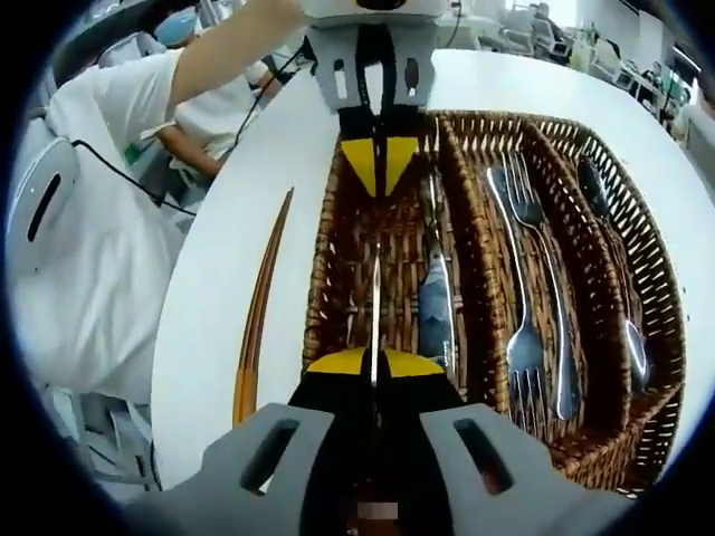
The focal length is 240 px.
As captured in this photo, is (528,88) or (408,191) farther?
(528,88)

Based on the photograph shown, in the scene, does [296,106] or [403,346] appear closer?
[403,346]

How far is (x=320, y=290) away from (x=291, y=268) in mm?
77

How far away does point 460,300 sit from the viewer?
0.135m

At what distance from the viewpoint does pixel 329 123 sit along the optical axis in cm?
28.8

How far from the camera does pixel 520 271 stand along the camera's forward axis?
0.136m

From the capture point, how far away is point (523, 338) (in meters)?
0.117

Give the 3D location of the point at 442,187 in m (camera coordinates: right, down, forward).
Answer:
(0.059, -0.052, 0.179)

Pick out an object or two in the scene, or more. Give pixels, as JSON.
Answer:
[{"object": "thin knife", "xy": [377, 307]}]

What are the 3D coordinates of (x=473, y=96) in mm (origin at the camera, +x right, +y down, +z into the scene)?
(150, -226, 267)

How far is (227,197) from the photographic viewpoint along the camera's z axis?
0.823ft

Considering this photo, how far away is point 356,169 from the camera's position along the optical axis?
150 mm

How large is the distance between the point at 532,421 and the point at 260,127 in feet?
1.604

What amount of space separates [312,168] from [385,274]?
0.155m

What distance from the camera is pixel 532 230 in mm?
145

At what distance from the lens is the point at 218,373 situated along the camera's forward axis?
0.480ft

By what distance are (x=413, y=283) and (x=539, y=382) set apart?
0.108 m

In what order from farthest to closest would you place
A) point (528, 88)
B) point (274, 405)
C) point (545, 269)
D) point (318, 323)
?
point (528, 88)
point (545, 269)
point (318, 323)
point (274, 405)
